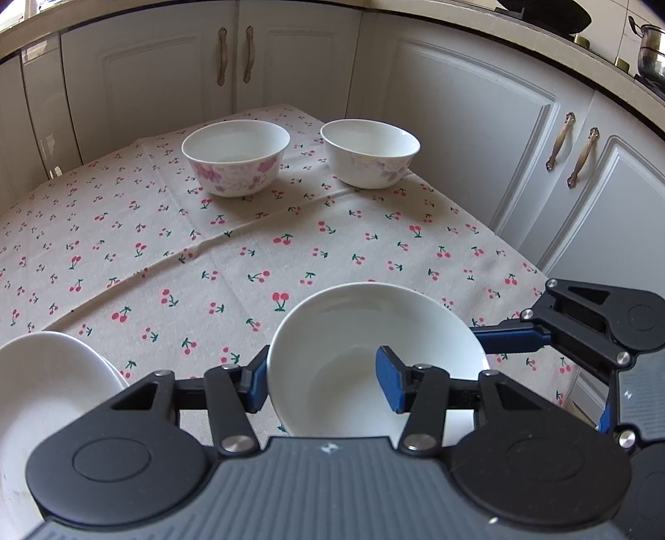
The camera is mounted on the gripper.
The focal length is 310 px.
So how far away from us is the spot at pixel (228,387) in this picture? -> 8.6 centimeters
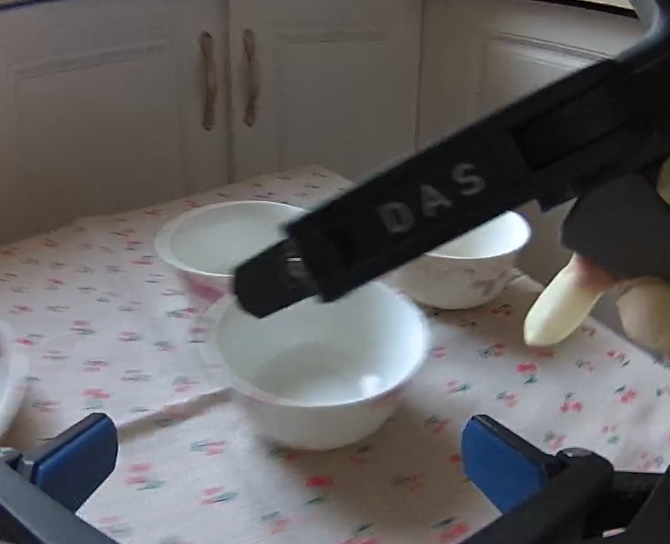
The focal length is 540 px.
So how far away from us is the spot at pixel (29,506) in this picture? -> 7.0 centimeters
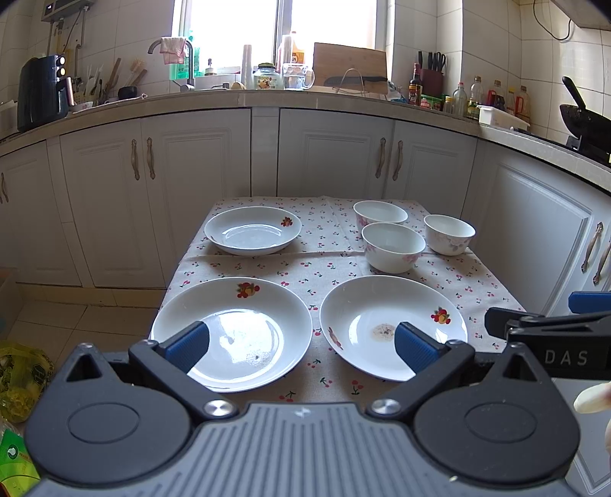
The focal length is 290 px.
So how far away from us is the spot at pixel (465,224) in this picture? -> 52.1 centimeters
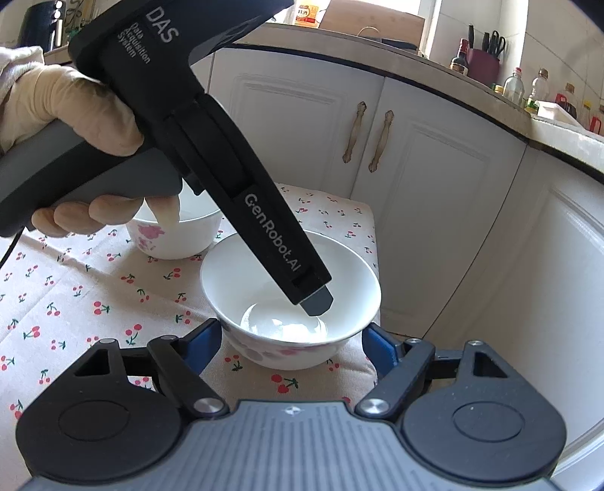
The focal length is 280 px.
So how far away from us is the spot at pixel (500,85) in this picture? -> 61.3 centimeters
